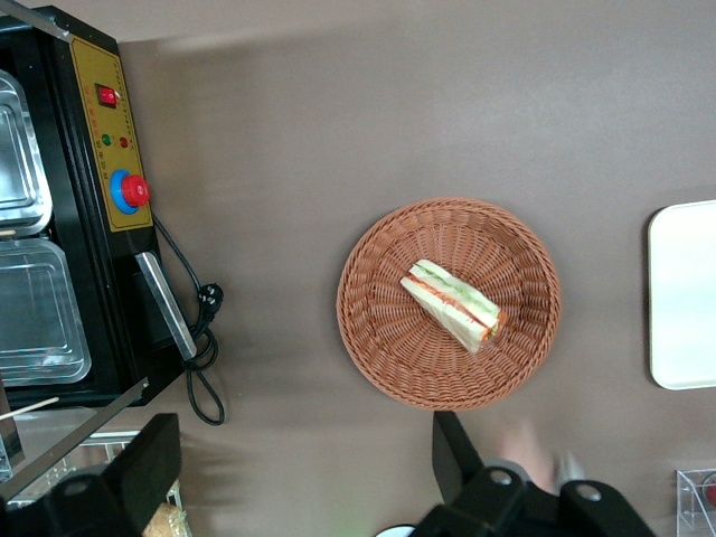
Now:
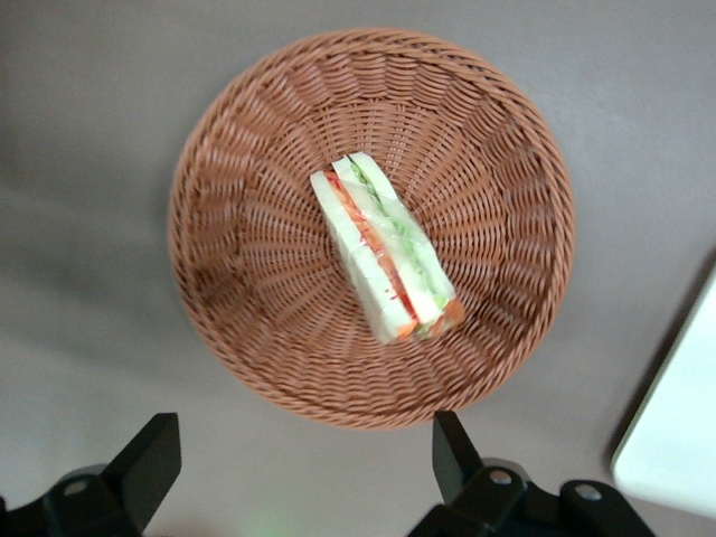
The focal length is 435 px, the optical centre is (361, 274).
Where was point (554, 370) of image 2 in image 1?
[584, 331]
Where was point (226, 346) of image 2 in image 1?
[391, 386]
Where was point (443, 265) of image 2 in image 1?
[488, 298]
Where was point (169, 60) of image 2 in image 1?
[308, 253]
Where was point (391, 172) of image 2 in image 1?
[440, 263]
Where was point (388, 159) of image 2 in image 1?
[436, 257]
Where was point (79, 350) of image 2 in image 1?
[307, 423]
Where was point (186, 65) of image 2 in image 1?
[316, 252]
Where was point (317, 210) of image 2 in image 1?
[409, 297]
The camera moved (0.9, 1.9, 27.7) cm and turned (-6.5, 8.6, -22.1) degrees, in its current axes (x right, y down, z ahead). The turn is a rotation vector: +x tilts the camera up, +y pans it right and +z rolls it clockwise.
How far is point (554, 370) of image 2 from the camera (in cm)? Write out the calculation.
In image 1: (584, 331)
Lens distortion: small
Without the rotation = (584, 331) rotated by (6.5, -8.6, 22.1) degrees = (480, 342)
Disparity in x = 480 - 554 = -74 px
Pixels from centre = 480 - 361 = 119 px
Depth = (focal length × move right - pixels from centre × move ahead) / disparity = (435 × 0.9 - 119 × 27.7) / (-74) = (391.5 - 3296.3) / (-74) = -2904.8 / (-74) = 39.3 cm
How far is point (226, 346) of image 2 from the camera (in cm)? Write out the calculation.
In image 1: (391, 386)
Lens distortion: small
Without the rotation = (391, 386) rotated by (6.5, -8.6, 22.1) degrees = (293, 327)
Disparity in x = 293 - 226 = 67 px
Pixels from centre = 293 - 361 = -68 px
Depth = (focal length × move right - pixels from centre × move ahead) / disparity = (435 × 0.9 - (-68) × 27.7) / 67 = (391.5 - (-1883.6)) / 67 = 2275.1 / 67 = 34.0 cm
